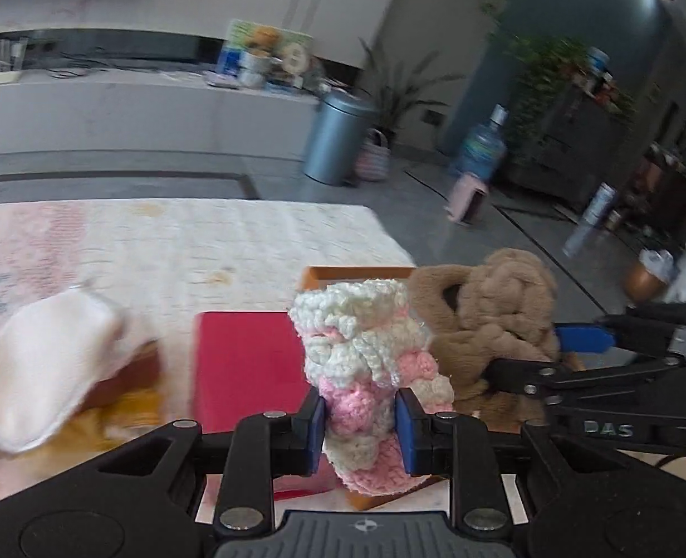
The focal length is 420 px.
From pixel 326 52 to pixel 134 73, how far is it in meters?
0.93

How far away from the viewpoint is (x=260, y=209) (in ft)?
2.20

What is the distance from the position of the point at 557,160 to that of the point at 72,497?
124.93 inches

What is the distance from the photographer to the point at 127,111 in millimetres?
1416

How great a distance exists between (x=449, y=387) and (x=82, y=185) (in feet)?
5.01

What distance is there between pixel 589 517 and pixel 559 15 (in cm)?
306.5

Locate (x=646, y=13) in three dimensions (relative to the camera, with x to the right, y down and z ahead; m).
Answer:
(2.510, -2.320, 2.265)

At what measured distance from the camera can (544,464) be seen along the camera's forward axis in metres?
0.07

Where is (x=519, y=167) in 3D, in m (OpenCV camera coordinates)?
(1.196, -0.778, 2.604)

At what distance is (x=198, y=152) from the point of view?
168.8 cm

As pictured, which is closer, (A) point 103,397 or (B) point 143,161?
(A) point 103,397

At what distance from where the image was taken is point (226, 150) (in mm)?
1739

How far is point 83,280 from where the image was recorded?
0.42 metres

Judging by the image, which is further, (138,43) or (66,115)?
(138,43)

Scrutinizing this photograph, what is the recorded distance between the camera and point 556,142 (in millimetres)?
2519

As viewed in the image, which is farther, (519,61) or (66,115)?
(519,61)

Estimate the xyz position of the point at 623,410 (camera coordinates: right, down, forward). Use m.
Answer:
(0.112, 0.052, 0.133)

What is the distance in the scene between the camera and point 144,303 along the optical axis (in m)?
0.43

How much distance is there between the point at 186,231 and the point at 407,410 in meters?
0.52

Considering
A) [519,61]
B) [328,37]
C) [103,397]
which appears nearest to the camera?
[103,397]

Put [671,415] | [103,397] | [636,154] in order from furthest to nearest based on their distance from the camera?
1. [636,154]
2. [103,397]
3. [671,415]

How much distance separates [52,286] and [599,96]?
3.39 meters

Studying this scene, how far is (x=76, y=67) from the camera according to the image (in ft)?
4.41
